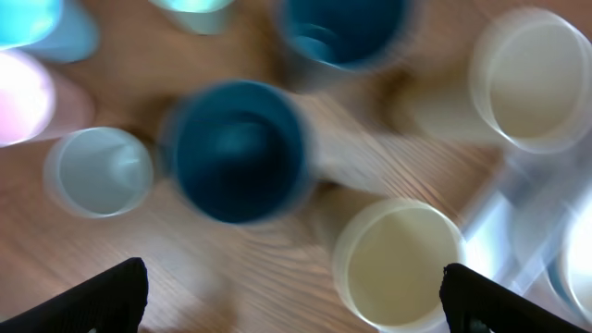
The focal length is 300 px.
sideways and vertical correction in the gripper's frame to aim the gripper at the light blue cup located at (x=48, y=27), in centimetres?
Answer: 20.2 left, 6.8 up
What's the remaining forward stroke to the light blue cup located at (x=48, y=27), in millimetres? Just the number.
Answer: 195
